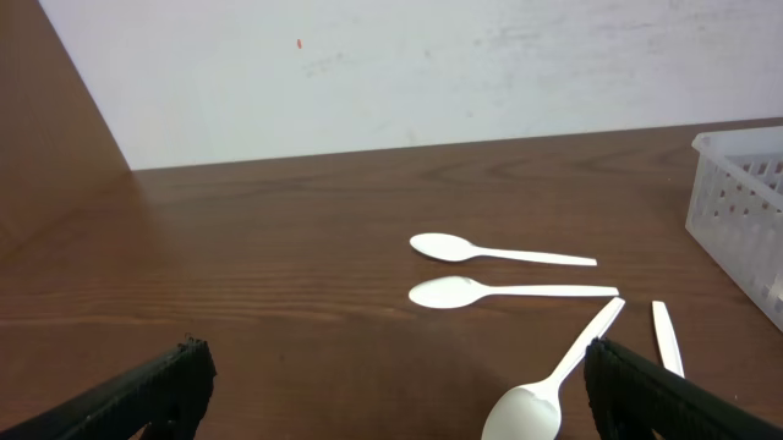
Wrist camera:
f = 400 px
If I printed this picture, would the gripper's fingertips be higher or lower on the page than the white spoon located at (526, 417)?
Higher.
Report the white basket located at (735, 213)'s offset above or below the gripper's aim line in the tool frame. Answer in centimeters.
Down: 5.3 centimeters.
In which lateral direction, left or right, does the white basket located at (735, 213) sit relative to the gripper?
Right.
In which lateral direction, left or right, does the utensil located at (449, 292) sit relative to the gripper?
Right.
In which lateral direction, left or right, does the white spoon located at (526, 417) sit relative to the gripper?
Right.
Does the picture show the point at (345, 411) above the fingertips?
No.
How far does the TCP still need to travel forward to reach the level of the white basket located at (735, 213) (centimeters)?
19.9 centimeters.
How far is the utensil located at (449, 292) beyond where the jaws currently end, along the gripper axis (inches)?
8.2 inches.
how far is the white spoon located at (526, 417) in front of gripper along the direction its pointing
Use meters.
0.093 meters.
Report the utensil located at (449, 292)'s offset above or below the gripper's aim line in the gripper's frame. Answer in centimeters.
Down: 13.4 centimeters.
